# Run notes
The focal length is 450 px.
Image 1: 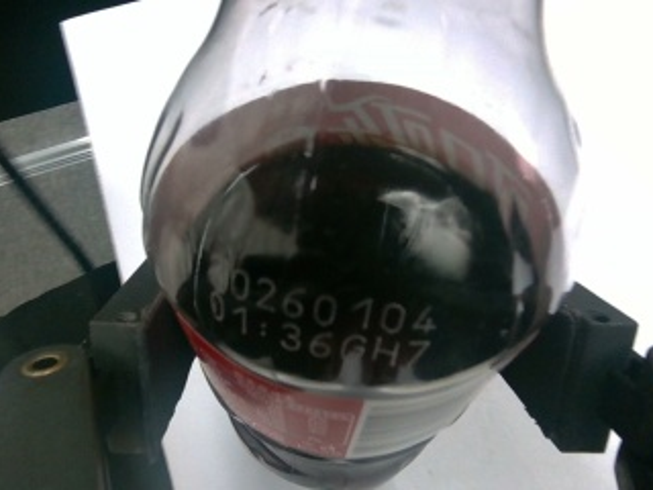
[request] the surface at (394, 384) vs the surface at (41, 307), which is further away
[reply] surface at (41, 307)
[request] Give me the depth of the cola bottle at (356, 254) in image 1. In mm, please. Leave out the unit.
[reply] 56
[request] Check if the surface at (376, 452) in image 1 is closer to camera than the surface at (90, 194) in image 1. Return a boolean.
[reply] true
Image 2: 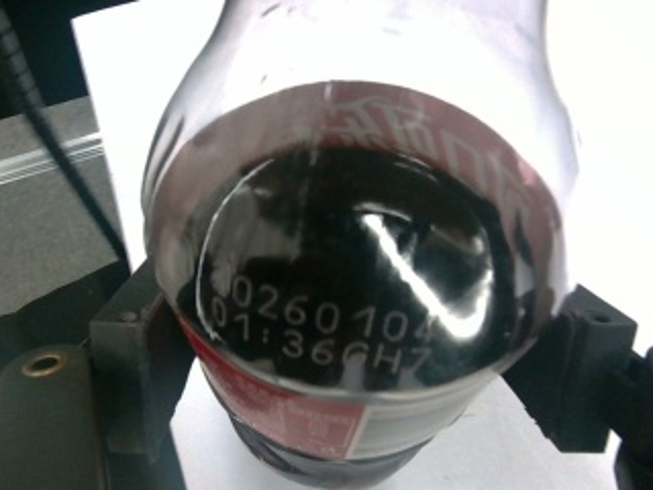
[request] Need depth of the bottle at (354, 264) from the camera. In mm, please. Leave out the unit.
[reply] 58
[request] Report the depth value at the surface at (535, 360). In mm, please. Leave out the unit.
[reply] 88
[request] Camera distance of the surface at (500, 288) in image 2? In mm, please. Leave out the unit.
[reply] 63
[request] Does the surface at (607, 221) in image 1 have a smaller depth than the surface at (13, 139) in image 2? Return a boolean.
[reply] true
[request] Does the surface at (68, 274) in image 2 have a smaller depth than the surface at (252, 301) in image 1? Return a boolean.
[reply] false
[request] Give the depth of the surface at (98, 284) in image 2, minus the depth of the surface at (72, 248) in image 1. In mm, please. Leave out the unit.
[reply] -688
